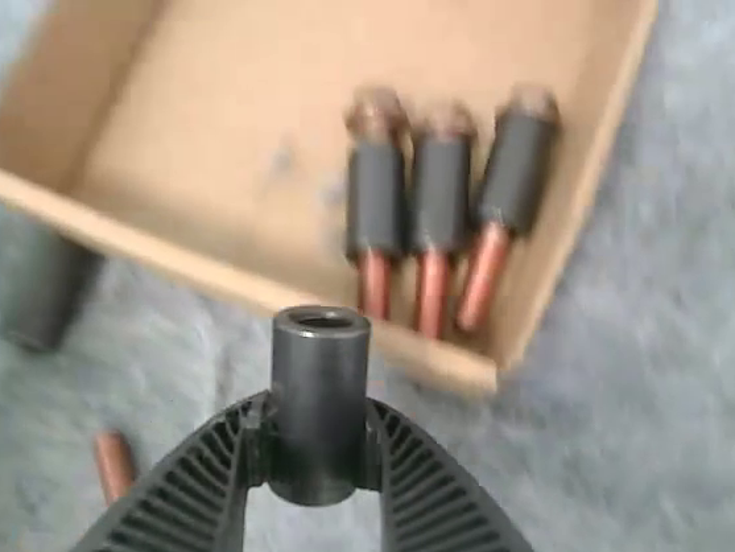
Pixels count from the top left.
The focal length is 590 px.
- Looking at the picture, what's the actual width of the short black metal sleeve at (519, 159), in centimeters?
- 1.7 cm
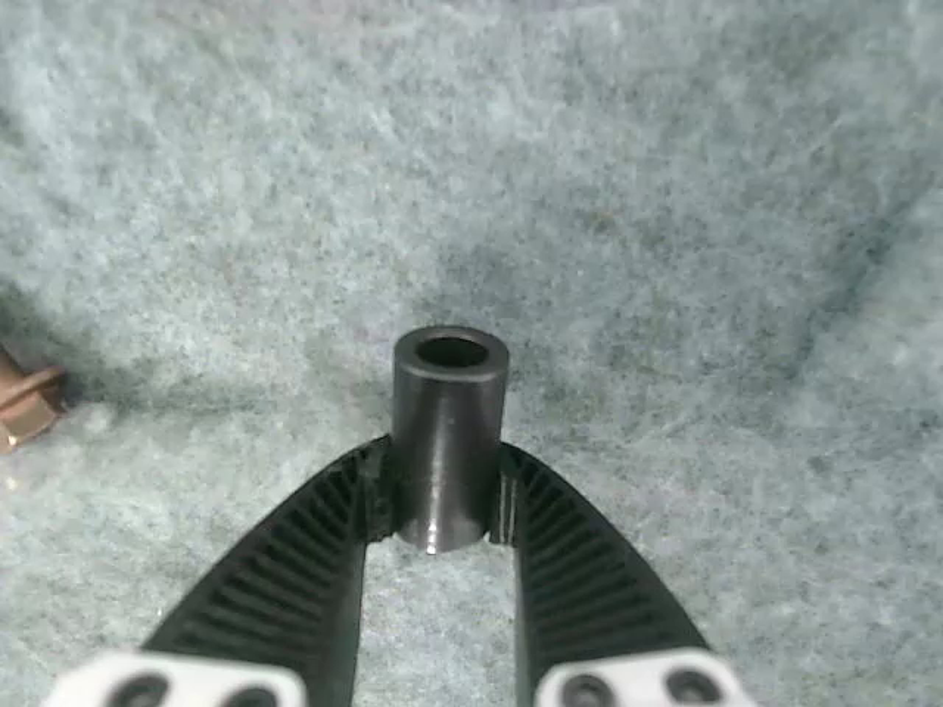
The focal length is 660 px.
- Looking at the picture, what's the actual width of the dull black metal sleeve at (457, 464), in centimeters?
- 1.8 cm
